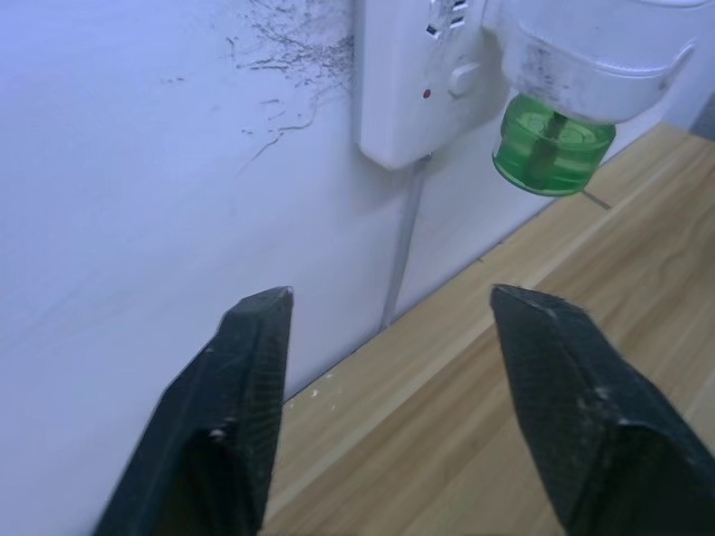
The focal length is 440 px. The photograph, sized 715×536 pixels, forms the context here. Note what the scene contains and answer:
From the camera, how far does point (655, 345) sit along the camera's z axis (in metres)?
0.365

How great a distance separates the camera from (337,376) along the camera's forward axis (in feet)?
1.167

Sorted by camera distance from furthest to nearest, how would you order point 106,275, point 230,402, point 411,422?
point 411,422 > point 106,275 > point 230,402

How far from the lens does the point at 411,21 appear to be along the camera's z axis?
152 millimetres

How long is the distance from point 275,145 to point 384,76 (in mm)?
56

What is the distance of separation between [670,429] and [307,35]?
164mm

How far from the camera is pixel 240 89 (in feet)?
0.548

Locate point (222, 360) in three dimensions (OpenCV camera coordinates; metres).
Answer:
(-0.021, 0.015, 0.069)

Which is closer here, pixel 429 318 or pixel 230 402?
pixel 230 402

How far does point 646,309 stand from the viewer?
1.270 ft

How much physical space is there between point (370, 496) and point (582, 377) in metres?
0.278

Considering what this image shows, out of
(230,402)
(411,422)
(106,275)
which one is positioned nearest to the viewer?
(230,402)

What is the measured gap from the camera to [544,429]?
7.4cm

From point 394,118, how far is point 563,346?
13.3 centimetres

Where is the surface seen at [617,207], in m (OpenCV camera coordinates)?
(0.280, -0.064, 0.472)

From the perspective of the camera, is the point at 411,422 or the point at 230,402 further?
the point at 411,422

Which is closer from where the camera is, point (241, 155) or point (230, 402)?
point (230, 402)

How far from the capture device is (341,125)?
0.675 feet

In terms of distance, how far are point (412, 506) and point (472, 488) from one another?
43 millimetres

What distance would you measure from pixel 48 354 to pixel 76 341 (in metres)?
0.011

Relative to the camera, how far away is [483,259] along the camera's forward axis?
0.418 metres

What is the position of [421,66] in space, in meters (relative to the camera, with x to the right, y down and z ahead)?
(0.024, -0.077, 0.168)

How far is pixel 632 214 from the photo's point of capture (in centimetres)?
46.4
